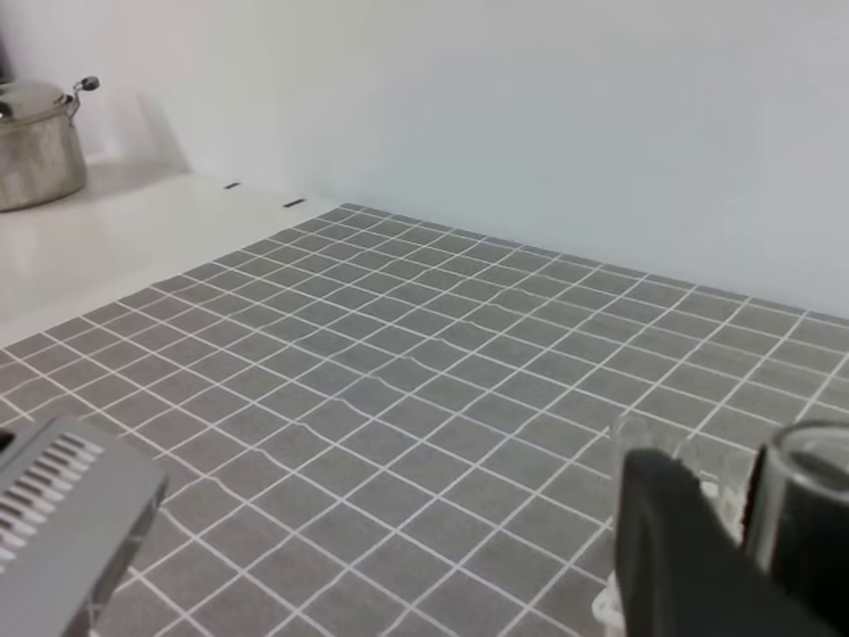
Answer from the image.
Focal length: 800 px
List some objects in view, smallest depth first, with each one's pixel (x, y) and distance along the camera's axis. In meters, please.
1. clear glass: [724, 485], 0.478 m
2. silver metal pot: [41, 159], 1.098 m

